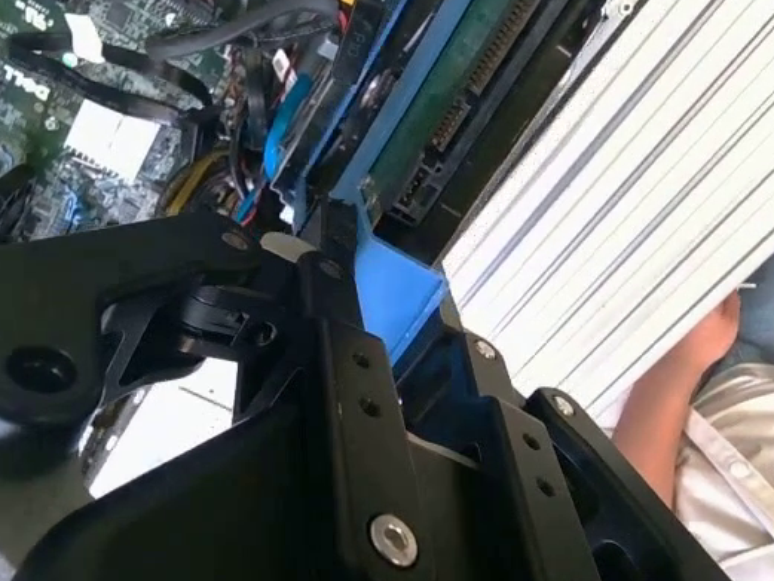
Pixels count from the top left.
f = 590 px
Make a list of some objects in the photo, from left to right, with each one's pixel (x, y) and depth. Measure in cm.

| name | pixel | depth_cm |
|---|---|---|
| black cable | [121, 57] | 23.6 |
| black cable | [125, 103] | 18.7 |
| black cable | [204, 196] | 31.4 |
| black cable | [233, 161] | 30.3 |

